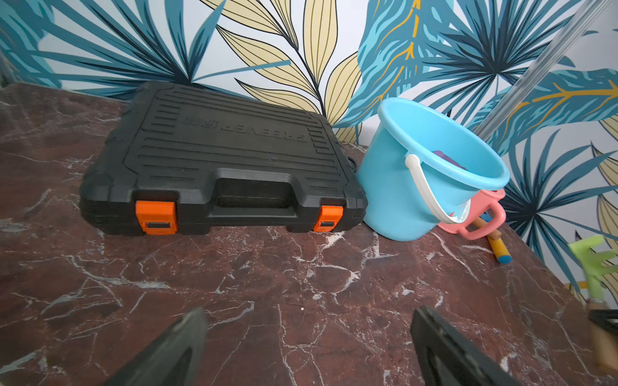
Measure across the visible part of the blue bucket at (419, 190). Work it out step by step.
True size ≈ 24.3 cm
Edge pixels: (395, 240), (455, 121)
Apparent size = √((455 − 395)² + (240 − 121)²) = 133 px
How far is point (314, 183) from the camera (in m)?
0.332
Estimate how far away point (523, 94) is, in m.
0.645
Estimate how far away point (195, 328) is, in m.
0.087
